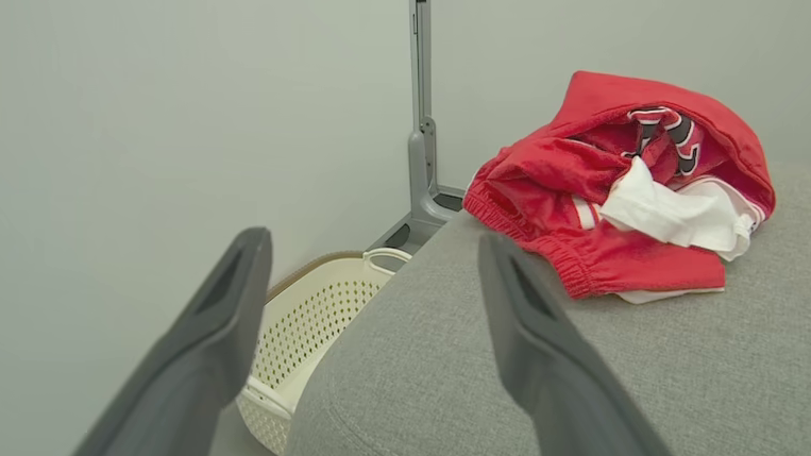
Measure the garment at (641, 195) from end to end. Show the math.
Physical size ≈ 15.3 cm
Opposite edges: (551, 121), (722, 261)
Apparent size = √((722 - 551)² + (261 - 121)²) = 221 px
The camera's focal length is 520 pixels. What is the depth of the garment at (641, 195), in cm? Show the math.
Depth = focal length × physical size / apparent size = 520 × 15.3 / 221 = 36.0 cm
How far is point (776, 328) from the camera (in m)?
0.297
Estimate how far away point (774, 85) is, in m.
0.756
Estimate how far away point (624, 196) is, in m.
0.327
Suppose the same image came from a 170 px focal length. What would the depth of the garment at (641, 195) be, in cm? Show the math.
Depth = focal length × physical size / apparent size = 170 × 15.3 / 221 = 11.8 cm
